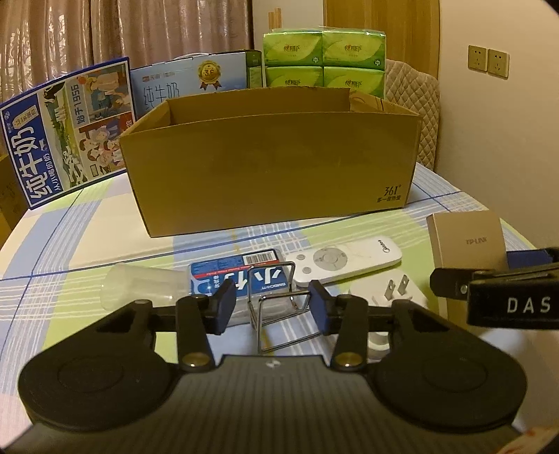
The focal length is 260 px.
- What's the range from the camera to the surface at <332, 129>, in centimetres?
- around 24.1 cm
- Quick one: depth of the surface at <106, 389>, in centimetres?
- around 4.1 cm
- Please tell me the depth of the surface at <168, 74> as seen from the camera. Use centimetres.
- around 41.9 cm
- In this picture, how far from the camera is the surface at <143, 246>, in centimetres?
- around 27.5 cm
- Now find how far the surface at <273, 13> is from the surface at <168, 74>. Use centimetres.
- around 69.2 cm
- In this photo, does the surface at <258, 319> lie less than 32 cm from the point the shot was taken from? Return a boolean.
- true
